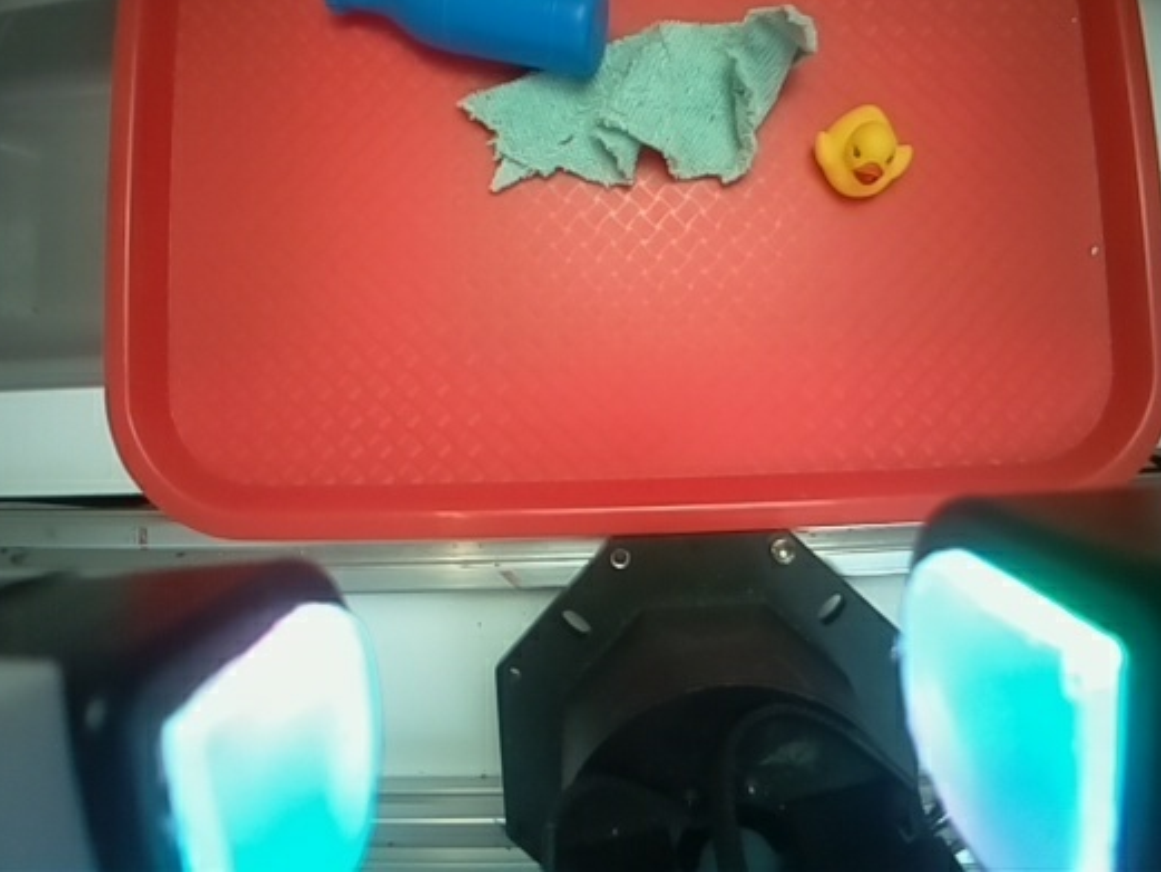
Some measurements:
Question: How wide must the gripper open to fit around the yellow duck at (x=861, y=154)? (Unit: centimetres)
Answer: 3.1 cm or so.

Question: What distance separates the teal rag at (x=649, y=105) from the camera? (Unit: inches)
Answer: 10.9 in or so.

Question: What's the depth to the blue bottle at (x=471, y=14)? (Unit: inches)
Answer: 10.4 in or so.

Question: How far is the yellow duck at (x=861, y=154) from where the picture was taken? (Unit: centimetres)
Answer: Approximately 27.6 cm.

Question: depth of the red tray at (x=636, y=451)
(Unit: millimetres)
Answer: Close to 282 mm.

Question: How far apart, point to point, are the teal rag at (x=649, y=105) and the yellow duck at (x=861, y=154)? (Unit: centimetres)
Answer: Roughly 8.2 cm.

